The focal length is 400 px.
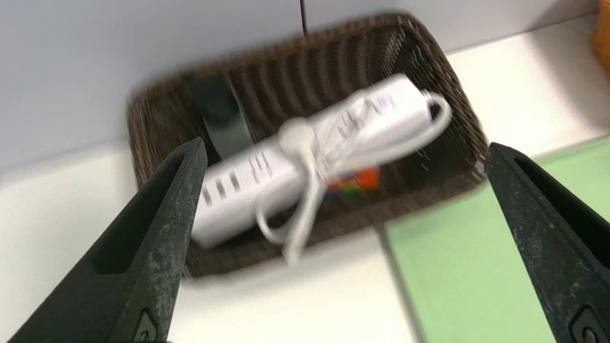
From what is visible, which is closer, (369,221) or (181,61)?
(369,221)

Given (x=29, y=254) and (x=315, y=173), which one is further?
(x=29, y=254)

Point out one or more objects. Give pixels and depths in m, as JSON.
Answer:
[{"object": "coloured cube", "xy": [354, 179], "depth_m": 0.410}]

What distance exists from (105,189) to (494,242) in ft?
1.426

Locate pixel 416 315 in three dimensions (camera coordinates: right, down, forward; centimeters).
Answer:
(11.0, 14.1, 38.6)

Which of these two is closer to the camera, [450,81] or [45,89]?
[450,81]

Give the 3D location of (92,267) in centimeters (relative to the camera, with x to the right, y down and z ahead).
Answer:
(-4.1, 1.8, 7.6)

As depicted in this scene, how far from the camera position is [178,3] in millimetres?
335

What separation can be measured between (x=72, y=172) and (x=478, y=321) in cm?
47.7

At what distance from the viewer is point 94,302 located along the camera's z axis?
69 mm

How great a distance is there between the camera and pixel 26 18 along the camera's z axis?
1.016 ft

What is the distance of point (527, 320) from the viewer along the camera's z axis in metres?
0.378

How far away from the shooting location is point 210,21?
0.360 meters

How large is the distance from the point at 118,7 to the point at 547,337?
486 mm

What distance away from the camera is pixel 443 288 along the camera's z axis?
1.295ft

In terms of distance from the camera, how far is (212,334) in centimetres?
39.6

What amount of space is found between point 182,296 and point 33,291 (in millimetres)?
162

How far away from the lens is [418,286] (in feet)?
1.298
